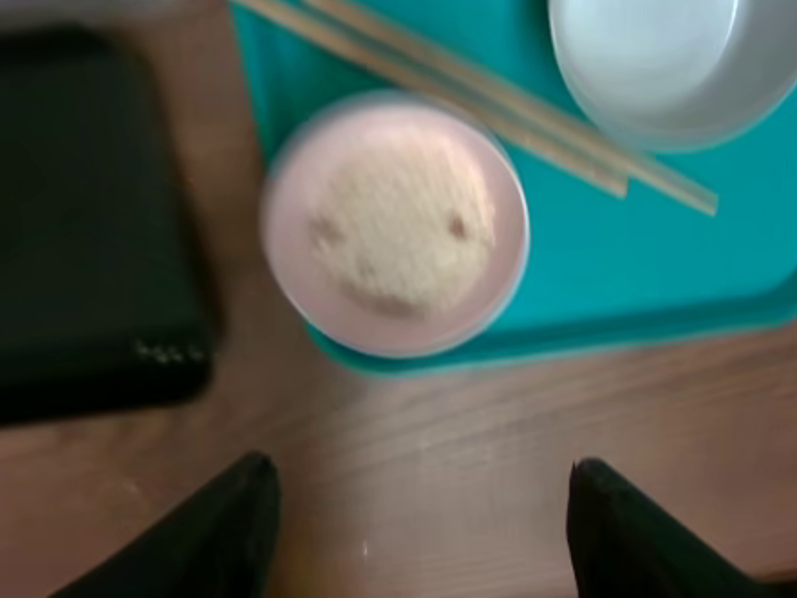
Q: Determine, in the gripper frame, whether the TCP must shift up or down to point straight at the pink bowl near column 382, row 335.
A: Shift down.
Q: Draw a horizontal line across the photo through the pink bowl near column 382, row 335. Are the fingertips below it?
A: Yes.
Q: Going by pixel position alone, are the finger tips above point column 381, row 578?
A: Yes.
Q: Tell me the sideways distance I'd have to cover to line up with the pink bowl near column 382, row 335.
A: I'd say 22 millimeters to the left.
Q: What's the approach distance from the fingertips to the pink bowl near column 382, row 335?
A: 186 millimeters more.
